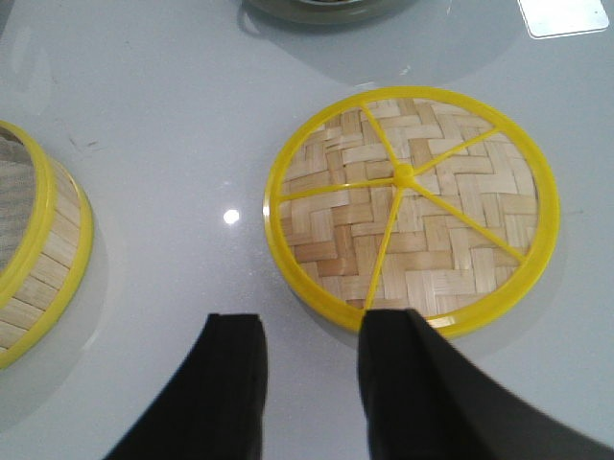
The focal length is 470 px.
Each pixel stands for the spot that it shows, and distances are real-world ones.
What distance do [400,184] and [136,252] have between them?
0.732ft

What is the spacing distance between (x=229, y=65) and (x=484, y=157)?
0.885 feet

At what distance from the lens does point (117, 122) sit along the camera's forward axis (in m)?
0.468

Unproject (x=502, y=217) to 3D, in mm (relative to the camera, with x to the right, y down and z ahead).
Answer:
(141, -1, 337)

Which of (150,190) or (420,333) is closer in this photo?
(420,333)

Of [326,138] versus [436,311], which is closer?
[436,311]

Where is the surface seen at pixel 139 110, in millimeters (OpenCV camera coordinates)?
(-163, -108, 472)

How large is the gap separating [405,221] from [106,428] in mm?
256

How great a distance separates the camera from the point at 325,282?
1.110ft

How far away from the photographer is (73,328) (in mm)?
373

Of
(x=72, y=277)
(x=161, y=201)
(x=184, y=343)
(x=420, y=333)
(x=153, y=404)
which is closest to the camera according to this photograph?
(x=153, y=404)

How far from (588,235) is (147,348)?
0.338 m

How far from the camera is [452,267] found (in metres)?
0.324

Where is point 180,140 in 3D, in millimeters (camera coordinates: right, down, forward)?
(-116, -74, 447)

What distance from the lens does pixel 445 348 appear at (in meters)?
0.092

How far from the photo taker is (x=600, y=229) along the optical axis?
0.352 m

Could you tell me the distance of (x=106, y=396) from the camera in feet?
1.131

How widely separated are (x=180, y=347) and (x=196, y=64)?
29.1 centimetres

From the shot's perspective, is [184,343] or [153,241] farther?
[153,241]

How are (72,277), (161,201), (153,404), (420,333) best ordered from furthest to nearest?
(161,201)
(72,277)
(420,333)
(153,404)

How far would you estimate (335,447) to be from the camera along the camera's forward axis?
0.309 metres

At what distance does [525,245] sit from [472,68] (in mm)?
191

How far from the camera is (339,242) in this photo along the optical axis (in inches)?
13.51
